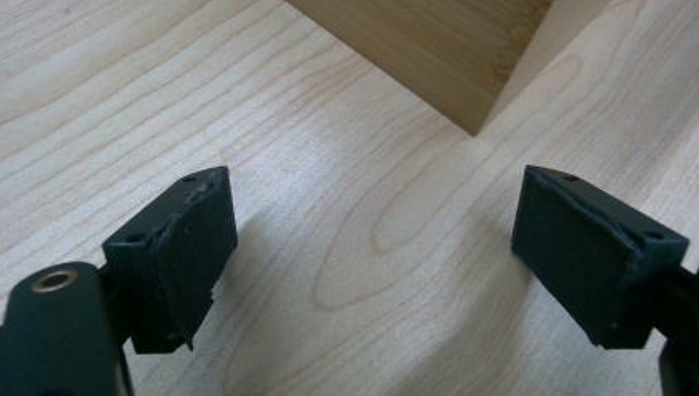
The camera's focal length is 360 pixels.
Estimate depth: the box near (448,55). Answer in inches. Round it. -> Around 4in.
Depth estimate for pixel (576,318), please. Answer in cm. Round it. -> Around 7cm.
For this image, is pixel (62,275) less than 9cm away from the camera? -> Yes.
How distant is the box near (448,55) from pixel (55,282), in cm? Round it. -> Around 10cm.
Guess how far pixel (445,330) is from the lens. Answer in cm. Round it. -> Around 9cm.
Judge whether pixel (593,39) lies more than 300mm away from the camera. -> No.
